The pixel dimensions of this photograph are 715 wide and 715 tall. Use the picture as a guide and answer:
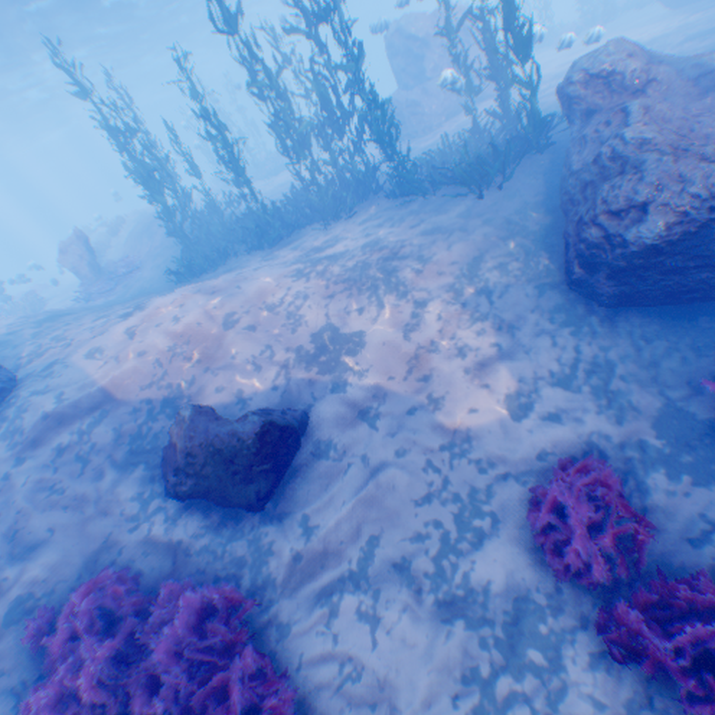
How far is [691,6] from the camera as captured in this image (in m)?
19.3

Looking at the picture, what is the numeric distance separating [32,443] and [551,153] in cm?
1259

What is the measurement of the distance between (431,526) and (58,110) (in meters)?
57.6

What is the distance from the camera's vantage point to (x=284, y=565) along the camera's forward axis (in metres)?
6.32

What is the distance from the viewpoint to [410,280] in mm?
8925

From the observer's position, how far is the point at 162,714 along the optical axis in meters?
5.27

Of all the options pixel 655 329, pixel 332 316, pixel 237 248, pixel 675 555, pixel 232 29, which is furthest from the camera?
pixel 237 248

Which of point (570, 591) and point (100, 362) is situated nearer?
point (570, 591)

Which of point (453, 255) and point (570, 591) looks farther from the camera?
point (453, 255)

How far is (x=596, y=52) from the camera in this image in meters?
9.18

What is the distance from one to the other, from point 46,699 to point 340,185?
1316 cm

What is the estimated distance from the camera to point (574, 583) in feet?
17.5

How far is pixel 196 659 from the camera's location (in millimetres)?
5514

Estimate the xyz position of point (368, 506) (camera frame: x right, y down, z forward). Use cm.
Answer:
(15, 203, 644)

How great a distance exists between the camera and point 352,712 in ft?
16.2

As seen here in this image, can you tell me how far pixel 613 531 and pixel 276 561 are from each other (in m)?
4.22

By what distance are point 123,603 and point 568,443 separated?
6.38 m

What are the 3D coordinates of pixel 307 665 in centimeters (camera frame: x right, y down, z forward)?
(-56, 350, 544)

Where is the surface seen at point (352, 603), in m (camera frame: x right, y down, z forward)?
(-0.06, 2.95, 5.71)

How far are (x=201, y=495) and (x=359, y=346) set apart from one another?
3505mm

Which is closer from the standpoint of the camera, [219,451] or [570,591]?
[570,591]

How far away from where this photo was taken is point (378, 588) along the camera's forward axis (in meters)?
5.73

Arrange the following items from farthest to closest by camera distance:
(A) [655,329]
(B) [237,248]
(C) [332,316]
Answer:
(B) [237,248]
(C) [332,316]
(A) [655,329]
